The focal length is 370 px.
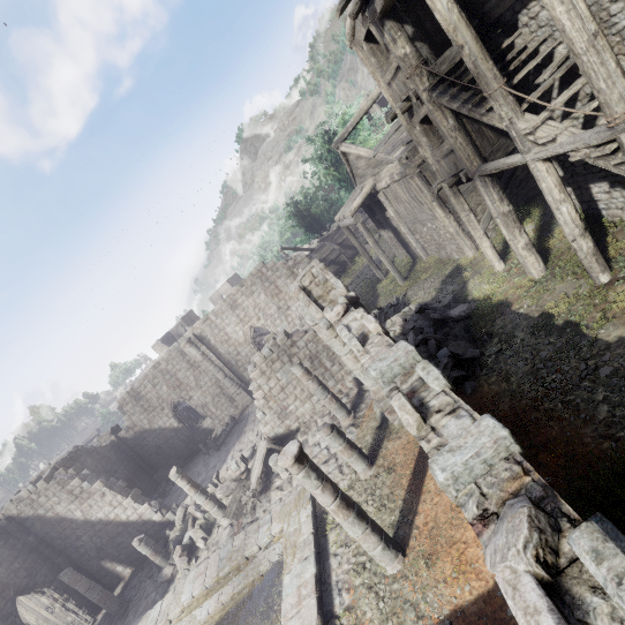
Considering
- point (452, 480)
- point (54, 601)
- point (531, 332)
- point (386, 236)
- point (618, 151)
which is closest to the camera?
point (452, 480)

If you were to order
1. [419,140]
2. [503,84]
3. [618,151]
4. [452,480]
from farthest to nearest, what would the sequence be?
[419,140], [503,84], [618,151], [452,480]

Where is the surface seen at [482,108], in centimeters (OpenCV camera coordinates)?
(398, -474, 904)

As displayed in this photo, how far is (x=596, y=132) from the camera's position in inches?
281

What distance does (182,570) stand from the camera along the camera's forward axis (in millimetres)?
14650

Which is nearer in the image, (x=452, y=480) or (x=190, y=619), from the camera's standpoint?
(x=452, y=480)

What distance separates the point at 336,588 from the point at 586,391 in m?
7.45

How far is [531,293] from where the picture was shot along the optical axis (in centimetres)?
1191

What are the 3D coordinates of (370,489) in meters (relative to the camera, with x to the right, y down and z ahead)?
(1.73, 5.33, 10.80)

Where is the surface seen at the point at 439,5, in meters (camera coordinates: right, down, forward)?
(2.65, -6.39, 8.16)

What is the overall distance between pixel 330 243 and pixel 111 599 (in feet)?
108

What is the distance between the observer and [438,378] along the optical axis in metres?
4.71

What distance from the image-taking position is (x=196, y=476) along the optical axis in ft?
75.8

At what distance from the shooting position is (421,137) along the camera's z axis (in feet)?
41.7

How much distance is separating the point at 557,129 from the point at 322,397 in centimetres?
1077

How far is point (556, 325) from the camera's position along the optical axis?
32.7 feet

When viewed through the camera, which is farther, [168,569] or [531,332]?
[168,569]

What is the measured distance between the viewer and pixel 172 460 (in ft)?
87.6

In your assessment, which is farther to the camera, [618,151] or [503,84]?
[503,84]

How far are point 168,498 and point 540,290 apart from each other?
24.2m

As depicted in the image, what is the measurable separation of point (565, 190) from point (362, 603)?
10727 millimetres

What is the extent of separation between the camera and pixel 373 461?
11604 mm

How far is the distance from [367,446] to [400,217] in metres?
13.8
